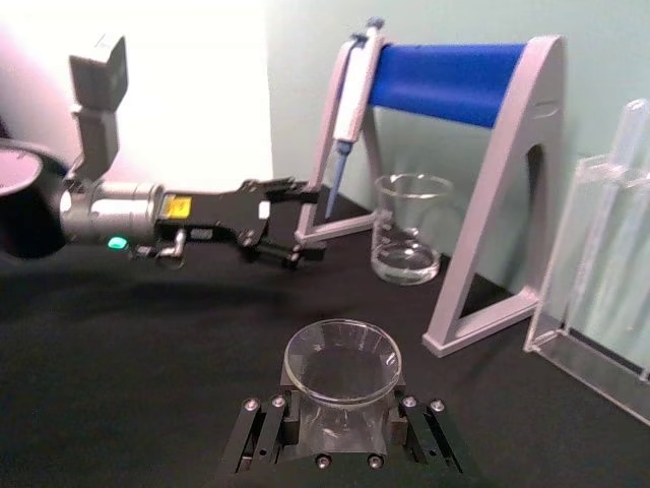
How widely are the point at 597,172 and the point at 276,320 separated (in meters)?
0.315

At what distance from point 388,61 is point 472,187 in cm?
18.5

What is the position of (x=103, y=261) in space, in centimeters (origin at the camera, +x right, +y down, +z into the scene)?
(-29.5, 2.4, 53.3)

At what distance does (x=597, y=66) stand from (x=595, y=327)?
246mm

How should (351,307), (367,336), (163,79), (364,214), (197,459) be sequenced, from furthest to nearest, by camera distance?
1. (163,79)
2. (364,214)
3. (351,307)
4. (197,459)
5. (367,336)

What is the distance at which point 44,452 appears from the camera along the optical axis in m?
0.282

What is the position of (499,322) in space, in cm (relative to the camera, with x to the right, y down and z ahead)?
(17.9, 8.0, 40.3)

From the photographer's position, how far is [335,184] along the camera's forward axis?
515 millimetres

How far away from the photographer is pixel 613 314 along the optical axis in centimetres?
37.7

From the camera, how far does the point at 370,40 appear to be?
1.449 ft

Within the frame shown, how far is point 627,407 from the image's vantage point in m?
0.319

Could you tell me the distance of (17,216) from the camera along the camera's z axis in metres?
0.314

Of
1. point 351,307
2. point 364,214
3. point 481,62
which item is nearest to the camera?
point 481,62

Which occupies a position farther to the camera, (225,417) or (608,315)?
(608,315)

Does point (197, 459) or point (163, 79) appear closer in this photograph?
point (197, 459)

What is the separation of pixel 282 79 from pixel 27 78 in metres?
0.511

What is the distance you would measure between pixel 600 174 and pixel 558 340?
16.8 cm

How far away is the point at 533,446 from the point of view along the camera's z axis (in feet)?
0.948

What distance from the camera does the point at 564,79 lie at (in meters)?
0.311

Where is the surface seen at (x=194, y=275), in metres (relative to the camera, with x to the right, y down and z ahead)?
(-0.161, 0.039, 0.504)

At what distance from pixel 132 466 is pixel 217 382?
8.7cm

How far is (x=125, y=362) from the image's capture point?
363mm

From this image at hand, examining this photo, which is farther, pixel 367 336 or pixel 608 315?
pixel 608 315
